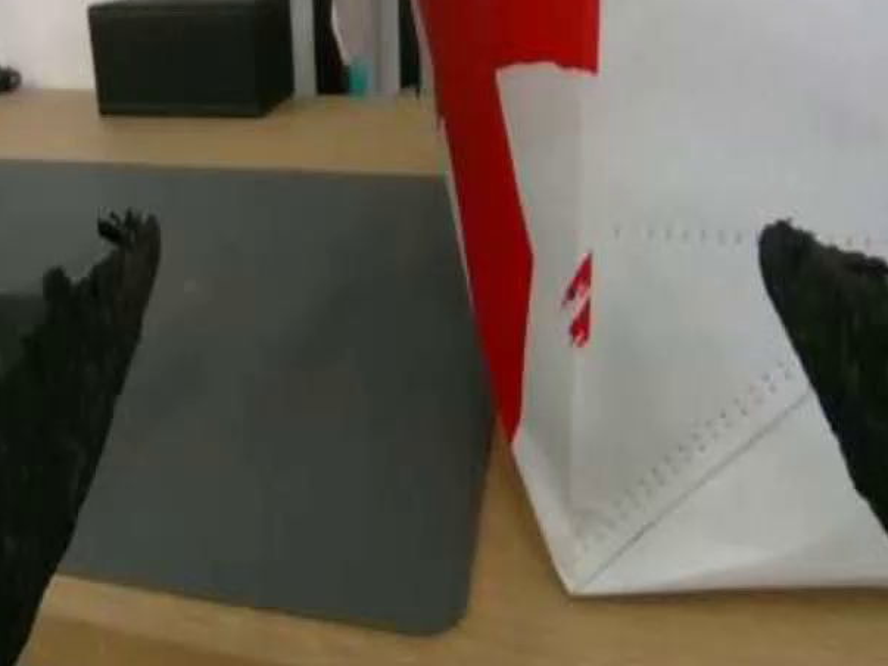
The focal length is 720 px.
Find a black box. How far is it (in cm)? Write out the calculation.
Location: (190, 55)
Opposite edges: (92, 54), (292, 54)
Span in pixels = 292 − 92 = 200 px
Real span ≈ 22.6 cm
Depth = focal length × real span / span in pixels = 720 × 22.6 / 200 = 81.4 cm
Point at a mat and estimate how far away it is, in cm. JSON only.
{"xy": [249, 373], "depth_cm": 39.4}
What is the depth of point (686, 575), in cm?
24.9
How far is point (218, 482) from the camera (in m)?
0.32
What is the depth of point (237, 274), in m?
0.49
